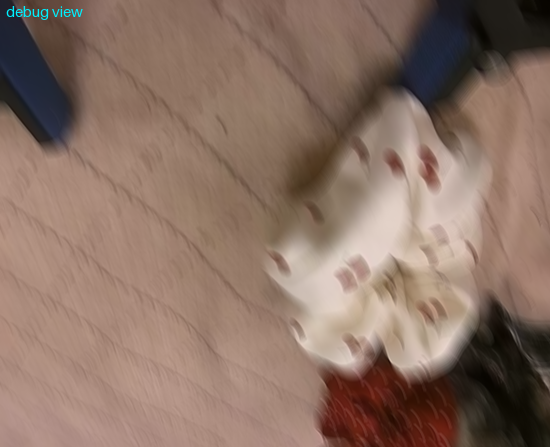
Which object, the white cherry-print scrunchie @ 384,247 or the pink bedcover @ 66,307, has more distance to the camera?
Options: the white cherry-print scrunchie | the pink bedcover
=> the pink bedcover
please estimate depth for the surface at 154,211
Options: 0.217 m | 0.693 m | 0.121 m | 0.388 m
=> 0.121 m
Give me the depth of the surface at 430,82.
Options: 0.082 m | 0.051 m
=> 0.082 m
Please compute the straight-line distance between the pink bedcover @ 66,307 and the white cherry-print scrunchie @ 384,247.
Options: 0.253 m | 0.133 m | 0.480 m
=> 0.133 m
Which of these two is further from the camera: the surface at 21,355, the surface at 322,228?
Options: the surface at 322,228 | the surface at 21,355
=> the surface at 21,355
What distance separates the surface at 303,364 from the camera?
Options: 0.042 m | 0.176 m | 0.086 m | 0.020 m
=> 0.176 m
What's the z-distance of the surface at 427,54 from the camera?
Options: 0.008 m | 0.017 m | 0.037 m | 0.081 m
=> 0.081 m
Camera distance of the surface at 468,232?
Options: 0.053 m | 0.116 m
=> 0.116 m
